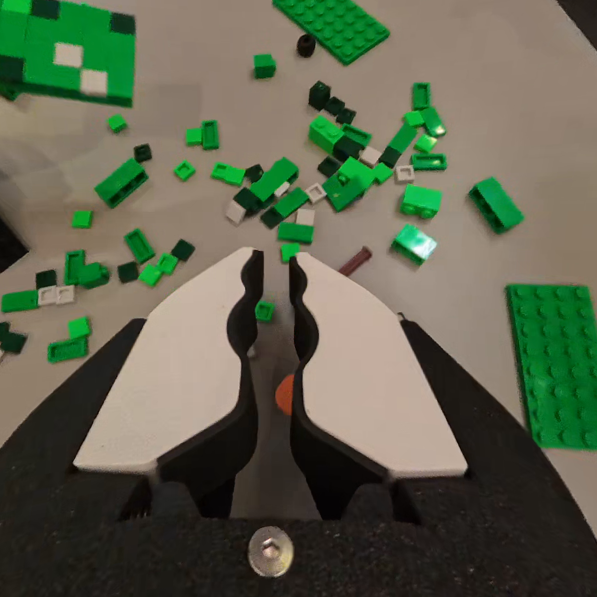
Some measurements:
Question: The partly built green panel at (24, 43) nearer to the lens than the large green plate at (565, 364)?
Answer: Yes

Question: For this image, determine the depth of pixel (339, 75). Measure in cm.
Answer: Roughly 20.6 centimetres

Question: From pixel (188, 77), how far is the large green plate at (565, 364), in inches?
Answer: Roughly 8.9 inches

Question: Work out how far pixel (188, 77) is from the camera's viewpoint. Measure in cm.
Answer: Roughly 20.4 centimetres

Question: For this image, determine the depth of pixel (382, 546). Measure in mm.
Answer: Roughly 52 millimetres

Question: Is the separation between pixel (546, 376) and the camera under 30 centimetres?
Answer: Yes

